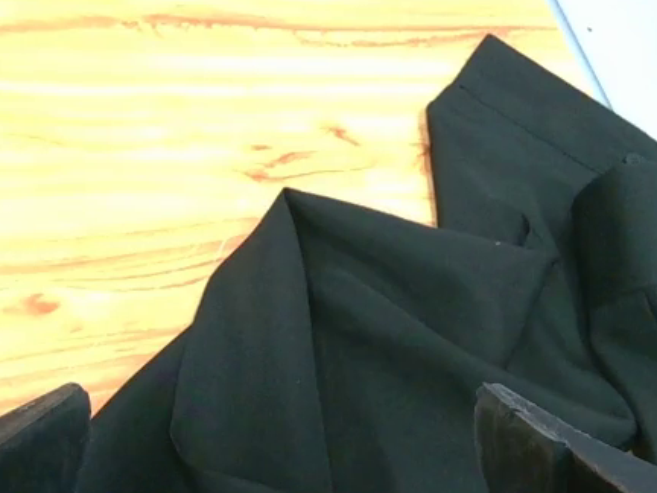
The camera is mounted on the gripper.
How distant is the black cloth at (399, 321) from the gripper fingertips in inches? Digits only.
2.9
